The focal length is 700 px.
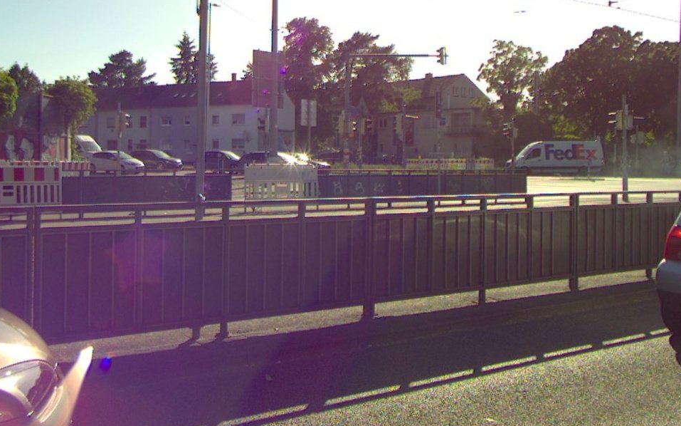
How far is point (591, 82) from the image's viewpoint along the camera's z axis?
69.6 metres

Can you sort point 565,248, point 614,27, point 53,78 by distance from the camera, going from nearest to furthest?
point 565,248
point 53,78
point 614,27

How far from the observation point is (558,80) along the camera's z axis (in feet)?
235

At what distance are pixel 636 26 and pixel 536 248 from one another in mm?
83850

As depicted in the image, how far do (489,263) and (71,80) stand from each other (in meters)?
25.0

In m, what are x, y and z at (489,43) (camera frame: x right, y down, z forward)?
(15.97, -17.92, 78.87)

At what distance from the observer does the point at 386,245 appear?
6.20 meters

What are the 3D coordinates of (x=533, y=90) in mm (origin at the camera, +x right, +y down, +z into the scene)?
(18031, -11365, 69896)

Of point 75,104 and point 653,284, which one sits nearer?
point 653,284

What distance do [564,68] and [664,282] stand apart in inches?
2710

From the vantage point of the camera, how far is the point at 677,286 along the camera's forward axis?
6.24 meters

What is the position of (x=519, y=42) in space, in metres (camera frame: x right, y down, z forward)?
(18.26, -17.14, 75.55)

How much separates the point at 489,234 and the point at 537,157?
1968 inches

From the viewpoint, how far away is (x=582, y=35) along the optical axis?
73.8 m

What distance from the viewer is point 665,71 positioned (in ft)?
212

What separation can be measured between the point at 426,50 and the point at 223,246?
3355cm

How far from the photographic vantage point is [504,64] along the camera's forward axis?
248 ft

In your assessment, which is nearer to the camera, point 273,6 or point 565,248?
point 565,248

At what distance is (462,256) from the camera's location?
6903 mm

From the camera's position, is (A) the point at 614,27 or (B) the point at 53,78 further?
(A) the point at 614,27

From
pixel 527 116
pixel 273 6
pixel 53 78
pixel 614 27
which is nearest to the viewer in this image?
pixel 53 78

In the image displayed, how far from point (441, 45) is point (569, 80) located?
3989cm

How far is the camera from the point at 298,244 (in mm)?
5604
